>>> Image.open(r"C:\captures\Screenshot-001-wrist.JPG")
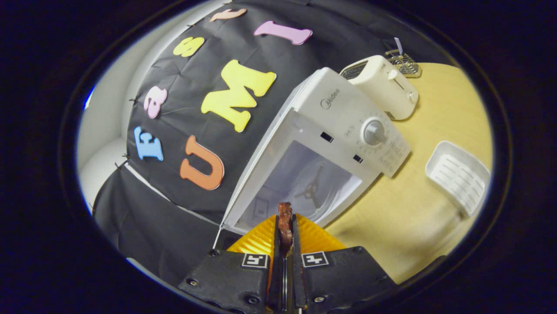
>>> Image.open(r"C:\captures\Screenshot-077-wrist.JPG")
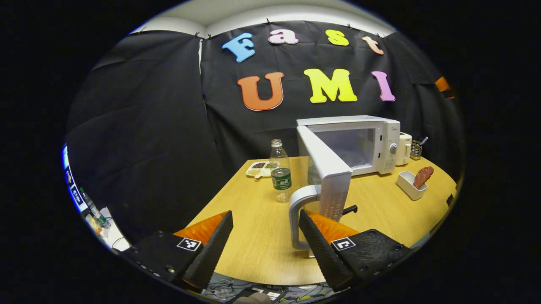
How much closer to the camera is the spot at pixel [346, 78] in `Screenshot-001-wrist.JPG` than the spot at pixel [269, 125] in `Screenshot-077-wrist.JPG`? 556 mm
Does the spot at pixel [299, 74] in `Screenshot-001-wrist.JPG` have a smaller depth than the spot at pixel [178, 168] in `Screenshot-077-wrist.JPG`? yes
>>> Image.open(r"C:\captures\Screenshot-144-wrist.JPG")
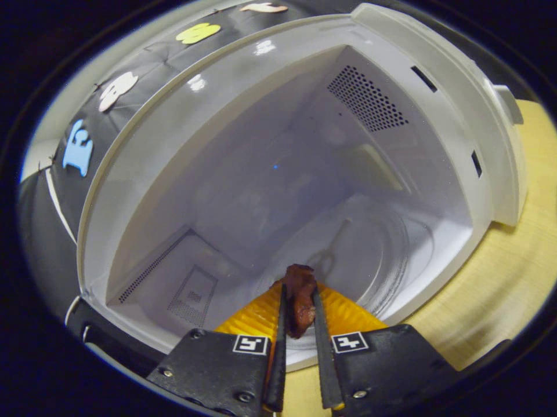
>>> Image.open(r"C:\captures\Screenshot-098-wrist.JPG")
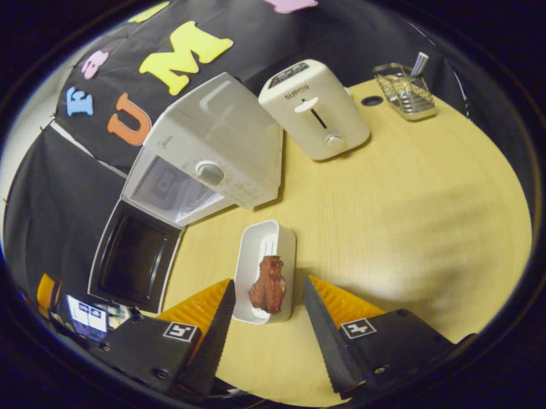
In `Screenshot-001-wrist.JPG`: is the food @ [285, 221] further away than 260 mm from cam no
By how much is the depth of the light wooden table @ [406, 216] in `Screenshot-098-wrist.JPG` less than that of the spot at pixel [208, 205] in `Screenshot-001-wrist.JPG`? 692 mm
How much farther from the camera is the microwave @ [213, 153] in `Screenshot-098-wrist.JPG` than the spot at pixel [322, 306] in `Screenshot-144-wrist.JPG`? 141 mm
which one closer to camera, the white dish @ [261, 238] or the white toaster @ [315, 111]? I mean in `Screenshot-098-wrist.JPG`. the white toaster
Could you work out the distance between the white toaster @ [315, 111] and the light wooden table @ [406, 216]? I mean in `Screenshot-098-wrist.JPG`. approximately 194 mm
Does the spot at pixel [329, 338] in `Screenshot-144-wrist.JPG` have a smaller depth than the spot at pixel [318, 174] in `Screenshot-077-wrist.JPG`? yes
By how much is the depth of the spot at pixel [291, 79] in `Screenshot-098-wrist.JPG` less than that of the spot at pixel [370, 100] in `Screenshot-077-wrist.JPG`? 493 mm
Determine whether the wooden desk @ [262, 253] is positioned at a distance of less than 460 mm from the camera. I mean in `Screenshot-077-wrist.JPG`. yes
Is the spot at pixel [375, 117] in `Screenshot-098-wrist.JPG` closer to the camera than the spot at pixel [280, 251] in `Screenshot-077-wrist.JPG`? no
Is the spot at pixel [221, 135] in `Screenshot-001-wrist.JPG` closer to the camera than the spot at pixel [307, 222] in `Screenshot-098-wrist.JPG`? no
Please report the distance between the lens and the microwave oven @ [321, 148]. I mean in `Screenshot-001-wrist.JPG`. approximately 204 mm
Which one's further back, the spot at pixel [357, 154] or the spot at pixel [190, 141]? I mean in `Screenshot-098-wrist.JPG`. the spot at pixel [357, 154]
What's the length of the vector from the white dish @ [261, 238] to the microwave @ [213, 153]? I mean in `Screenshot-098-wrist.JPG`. approximately 162 mm
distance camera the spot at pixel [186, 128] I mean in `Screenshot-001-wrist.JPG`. approximately 668 mm
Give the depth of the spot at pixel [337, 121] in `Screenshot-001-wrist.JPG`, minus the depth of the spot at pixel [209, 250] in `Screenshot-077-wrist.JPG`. 101 mm
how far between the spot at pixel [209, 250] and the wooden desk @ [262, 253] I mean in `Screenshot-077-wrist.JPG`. approximately 236 mm
